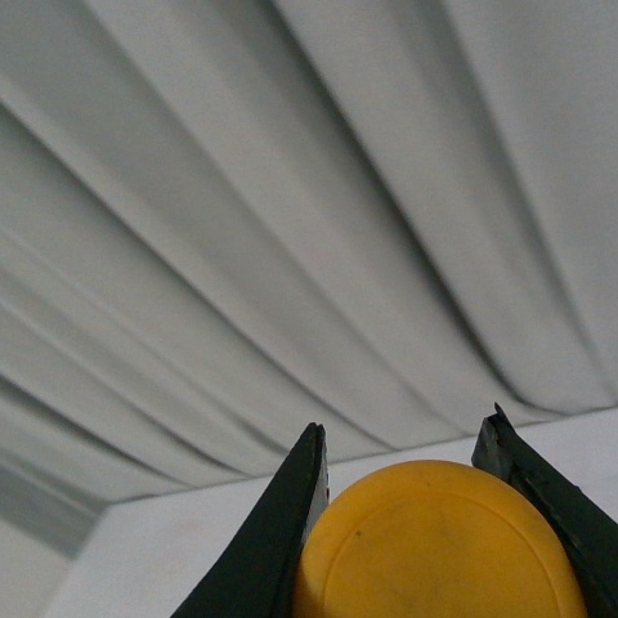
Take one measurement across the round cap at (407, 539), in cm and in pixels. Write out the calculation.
True size ≈ 3.2 cm
Edge pixels: (308, 539), (556, 539)
Apparent size = 556 - 308 = 248 px
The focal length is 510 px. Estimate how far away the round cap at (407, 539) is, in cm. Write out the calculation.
Distance = focal length * true size / apparent size = 510 * 3.2 / 248 = 6.6 cm
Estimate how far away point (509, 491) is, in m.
0.069
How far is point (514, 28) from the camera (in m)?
0.223
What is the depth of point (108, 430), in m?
0.627
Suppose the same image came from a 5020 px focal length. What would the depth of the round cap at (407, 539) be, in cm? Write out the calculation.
Distance = focal length * true size / apparent size = 5020 * 3.2 / 248 = 64.8 cm
